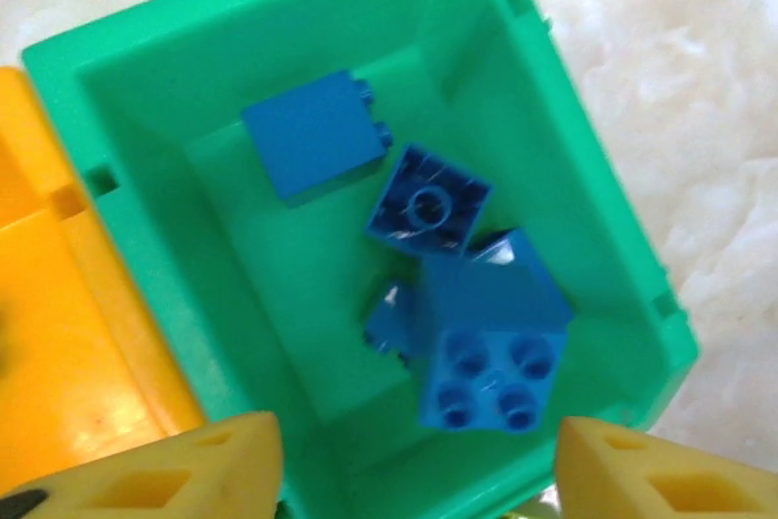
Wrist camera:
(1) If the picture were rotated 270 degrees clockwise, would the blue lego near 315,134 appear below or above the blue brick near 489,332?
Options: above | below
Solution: below
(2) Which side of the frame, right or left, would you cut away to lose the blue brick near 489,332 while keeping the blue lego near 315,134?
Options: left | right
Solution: right
